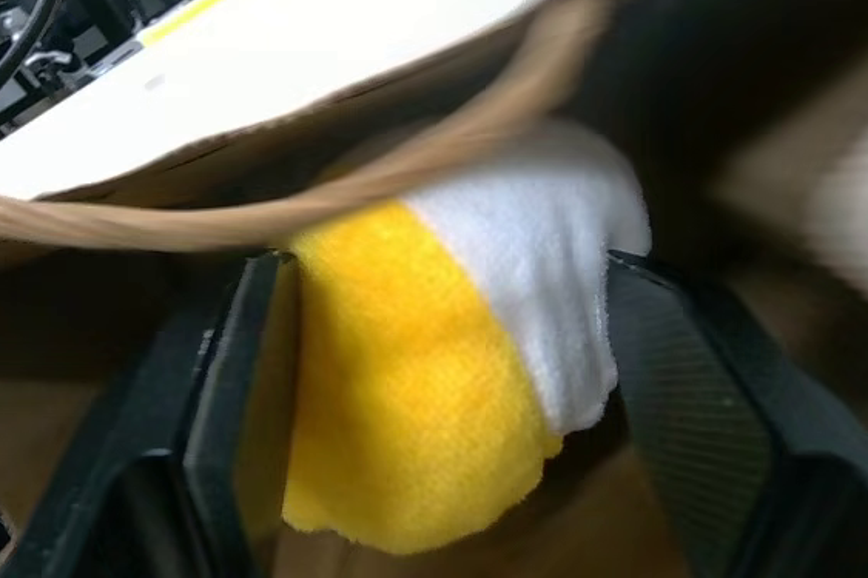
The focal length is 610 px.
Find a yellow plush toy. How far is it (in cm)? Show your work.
Location: (457, 355)
Opposite edges: (463, 535), (472, 169)
Size in pixels = sqrt((472 - 463)**2 + (535 - 169)**2) = 366 px
Real size ~ 5.5 cm
Depth = focal length * real size / size in pixels = 610 * 5.5 / 366 = 9.2 cm
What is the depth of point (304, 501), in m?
0.096
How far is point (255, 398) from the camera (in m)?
0.066
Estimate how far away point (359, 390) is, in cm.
8.8
